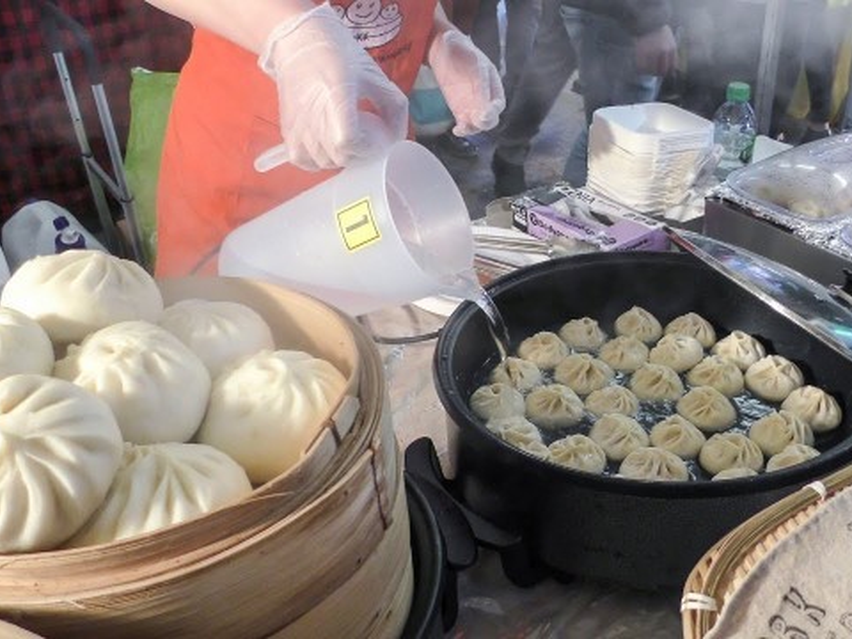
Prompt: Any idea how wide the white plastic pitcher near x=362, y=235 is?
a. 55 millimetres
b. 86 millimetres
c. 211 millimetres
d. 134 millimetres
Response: d.

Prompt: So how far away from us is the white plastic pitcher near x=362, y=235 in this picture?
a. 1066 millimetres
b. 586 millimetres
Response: a.

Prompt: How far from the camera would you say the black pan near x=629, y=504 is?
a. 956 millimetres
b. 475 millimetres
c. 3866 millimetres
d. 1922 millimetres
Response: a.

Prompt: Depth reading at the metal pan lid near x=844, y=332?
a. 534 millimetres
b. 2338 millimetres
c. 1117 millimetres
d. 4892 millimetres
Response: c.

